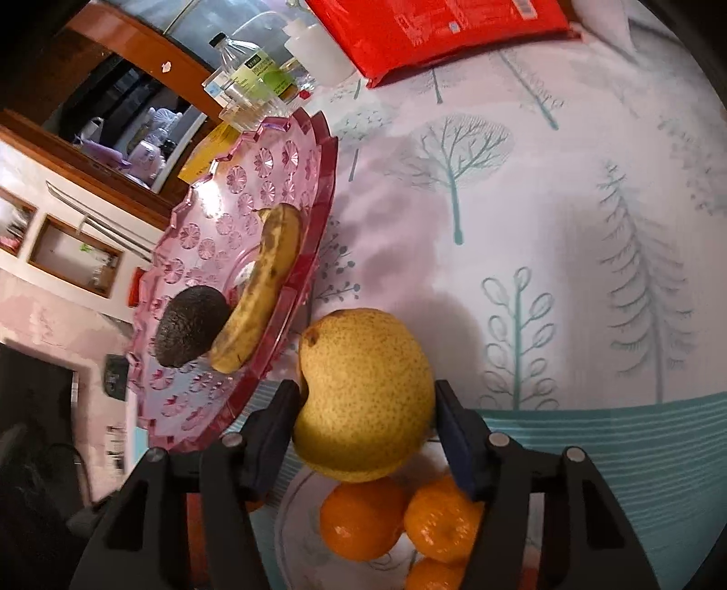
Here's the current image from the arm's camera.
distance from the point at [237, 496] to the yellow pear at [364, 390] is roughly 53 mm
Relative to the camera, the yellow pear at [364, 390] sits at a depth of 91 mm.
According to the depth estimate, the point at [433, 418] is 103 mm from the camera.
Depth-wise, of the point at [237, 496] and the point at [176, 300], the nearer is the point at [237, 496].
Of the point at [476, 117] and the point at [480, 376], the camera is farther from the point at [476, 117].
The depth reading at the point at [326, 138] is 124 mm.
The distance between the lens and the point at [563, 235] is 117 mm.
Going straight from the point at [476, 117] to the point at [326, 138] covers 133 mm.
